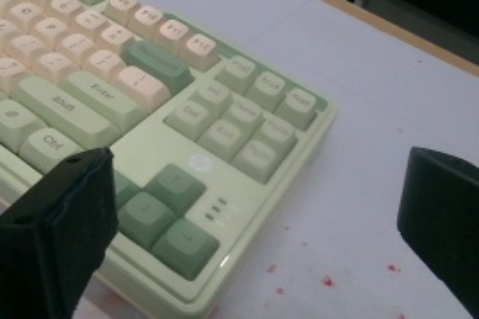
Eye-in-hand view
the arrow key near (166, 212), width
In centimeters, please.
I'd estimate 1.7 centimeters.
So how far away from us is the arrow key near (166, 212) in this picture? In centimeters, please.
Roughly 14.8 centimeters from the viewpoint.
